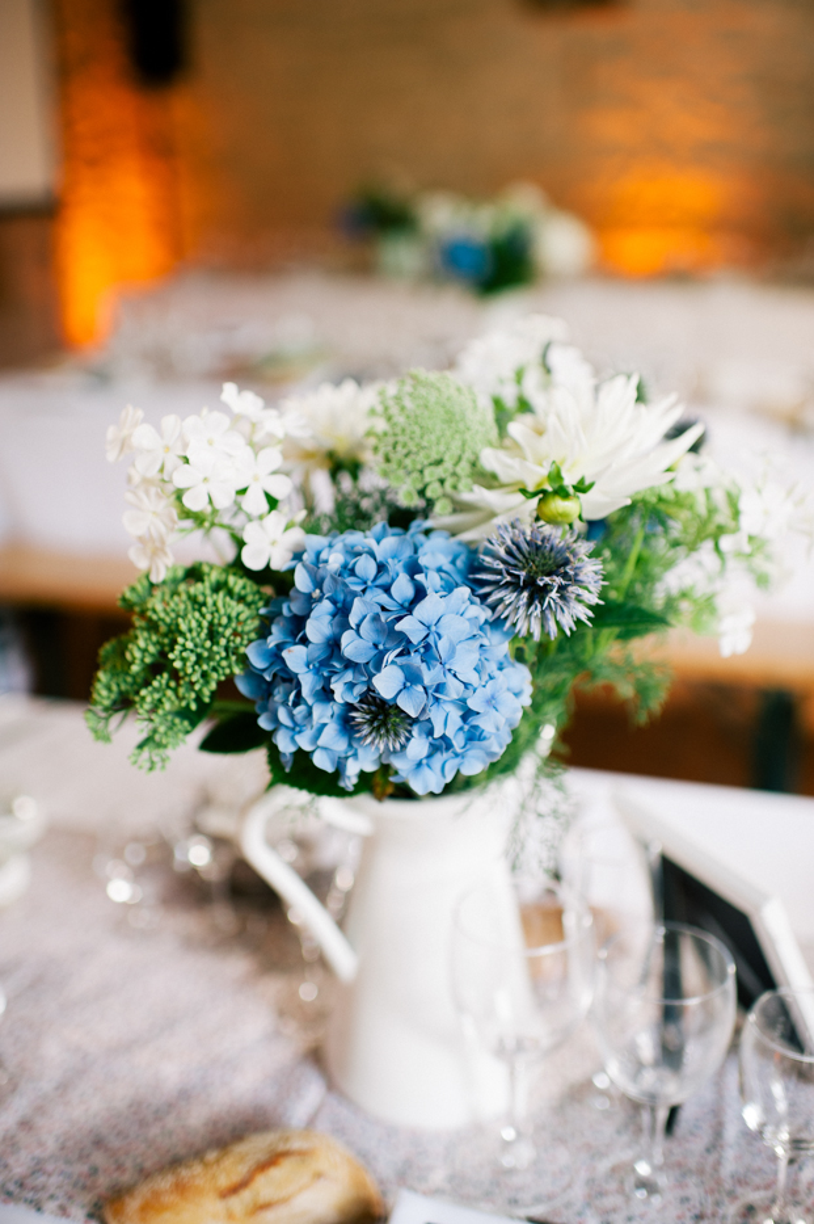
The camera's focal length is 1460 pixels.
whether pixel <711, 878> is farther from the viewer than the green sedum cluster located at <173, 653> yep
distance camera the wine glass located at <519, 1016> 82.8 cm
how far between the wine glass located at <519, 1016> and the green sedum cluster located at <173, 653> 29.2 cm
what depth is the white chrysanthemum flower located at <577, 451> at 73.8 cm
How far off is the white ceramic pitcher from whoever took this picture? 84.3 cm
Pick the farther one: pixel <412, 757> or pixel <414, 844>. pixel <414, 844>
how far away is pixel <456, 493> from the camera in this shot 76.8 cm
